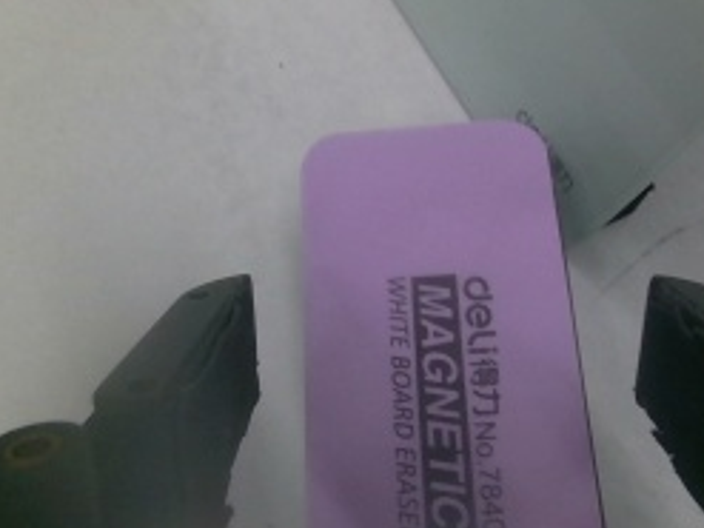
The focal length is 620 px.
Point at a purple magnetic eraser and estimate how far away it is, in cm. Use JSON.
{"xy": [457, 515], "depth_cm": 10.4}
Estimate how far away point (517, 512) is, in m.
0.10
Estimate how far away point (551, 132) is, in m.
0.14
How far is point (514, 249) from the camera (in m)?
0.12
